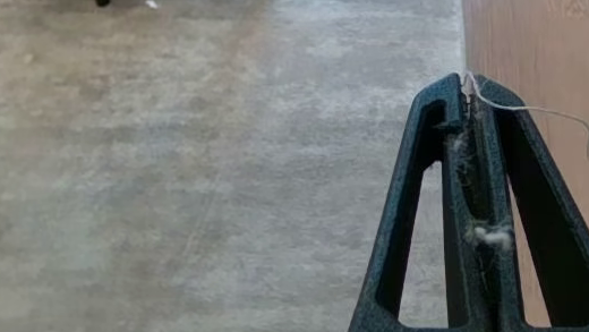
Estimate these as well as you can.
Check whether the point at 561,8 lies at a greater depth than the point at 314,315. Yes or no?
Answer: Yes.
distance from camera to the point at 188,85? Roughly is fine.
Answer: From the lens, the point at 188,85 is about 5 ft away.
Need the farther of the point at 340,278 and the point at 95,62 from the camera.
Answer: Looking at the point at 340,278 and the point at 95,62, the one further back is the point at 95,62.
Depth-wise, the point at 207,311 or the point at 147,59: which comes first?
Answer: For the point at 207,311 versus the point at 147,59, closer to the camera is the point at 207,311.
